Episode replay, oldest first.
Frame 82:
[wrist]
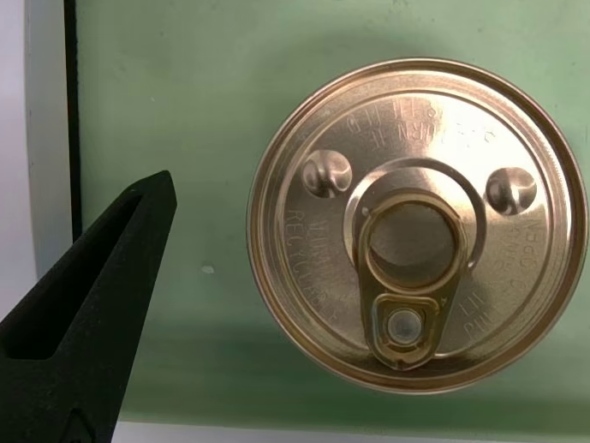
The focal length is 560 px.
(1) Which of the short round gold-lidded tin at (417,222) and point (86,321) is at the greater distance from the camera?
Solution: the short round gold-lidded tin at (417,222)
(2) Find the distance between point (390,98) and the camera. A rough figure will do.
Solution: 11 centimetres
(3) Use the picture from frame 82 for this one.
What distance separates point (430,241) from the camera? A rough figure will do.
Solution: 11 centimetres
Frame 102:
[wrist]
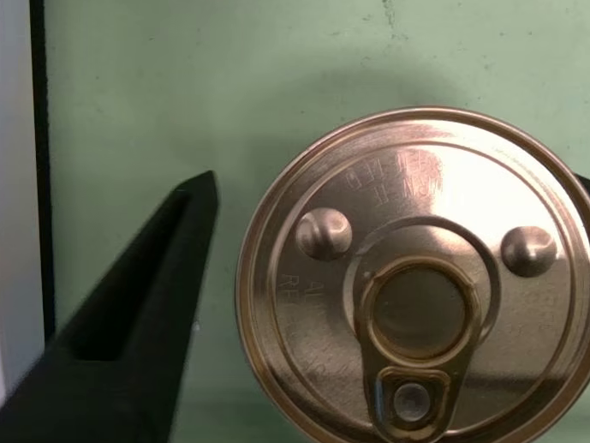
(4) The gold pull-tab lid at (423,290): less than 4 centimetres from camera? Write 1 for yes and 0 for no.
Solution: 0
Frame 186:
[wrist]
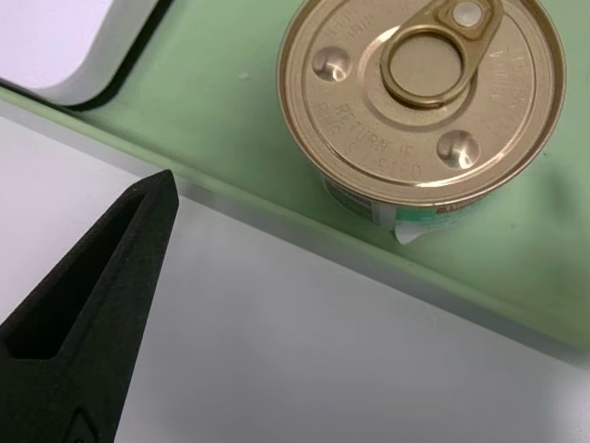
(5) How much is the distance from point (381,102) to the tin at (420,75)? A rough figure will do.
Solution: 1 centimetre
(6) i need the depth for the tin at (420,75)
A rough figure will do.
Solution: 12 centimetres
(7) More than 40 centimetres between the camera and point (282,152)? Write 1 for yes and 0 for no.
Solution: 0
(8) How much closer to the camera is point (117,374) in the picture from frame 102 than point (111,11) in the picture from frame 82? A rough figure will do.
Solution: 7 centimetres
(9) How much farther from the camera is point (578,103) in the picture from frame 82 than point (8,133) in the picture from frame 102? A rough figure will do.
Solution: 2 centimetres
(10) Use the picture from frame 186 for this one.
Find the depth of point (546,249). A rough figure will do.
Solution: 15 centimetres
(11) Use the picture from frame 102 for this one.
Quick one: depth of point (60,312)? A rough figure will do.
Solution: 14 centimetres
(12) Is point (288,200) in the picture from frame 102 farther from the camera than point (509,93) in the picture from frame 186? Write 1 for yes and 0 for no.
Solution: 0
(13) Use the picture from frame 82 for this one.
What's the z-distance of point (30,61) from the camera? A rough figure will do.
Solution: 12 centimetres
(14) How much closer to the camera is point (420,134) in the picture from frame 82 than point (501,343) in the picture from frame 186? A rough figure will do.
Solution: 4 centimetres
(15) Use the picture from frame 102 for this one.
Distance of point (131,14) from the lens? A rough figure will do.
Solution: 13 centimetres
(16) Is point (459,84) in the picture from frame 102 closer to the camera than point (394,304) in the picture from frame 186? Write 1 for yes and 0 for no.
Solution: 1
